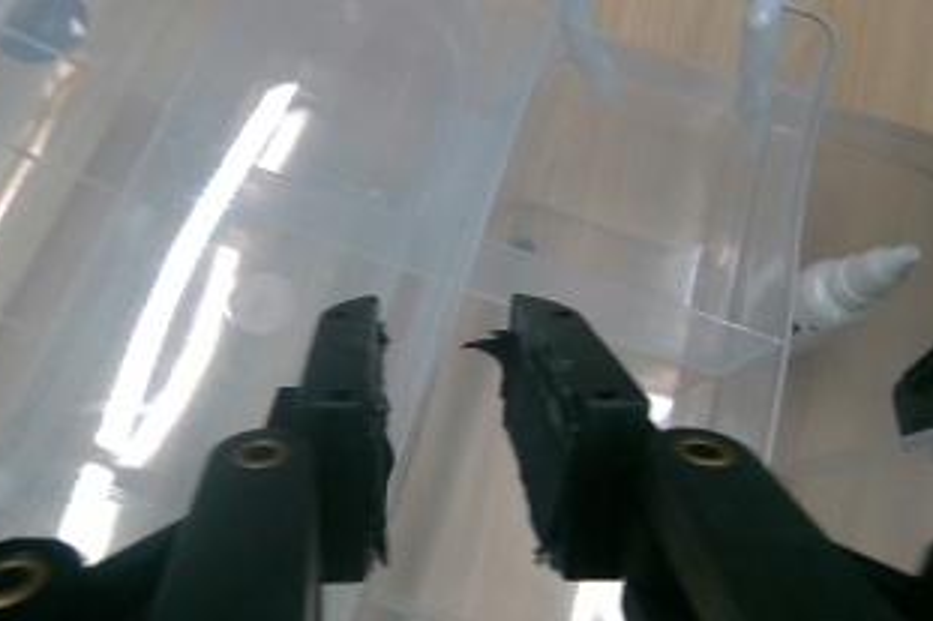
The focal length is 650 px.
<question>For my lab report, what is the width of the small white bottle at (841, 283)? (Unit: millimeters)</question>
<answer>The span of the small white bottle at (841, 283) from edge to edge is 27 millimetres.</answer>
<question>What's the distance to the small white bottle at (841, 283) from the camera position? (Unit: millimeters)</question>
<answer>The image puts the small white bottle at (841, 283) at a depth of 249 millimetres.</answer>
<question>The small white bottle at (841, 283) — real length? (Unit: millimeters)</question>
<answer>Along its longest axis, the small white bottle at (841, 283) measures 49 millimetres.</answer>
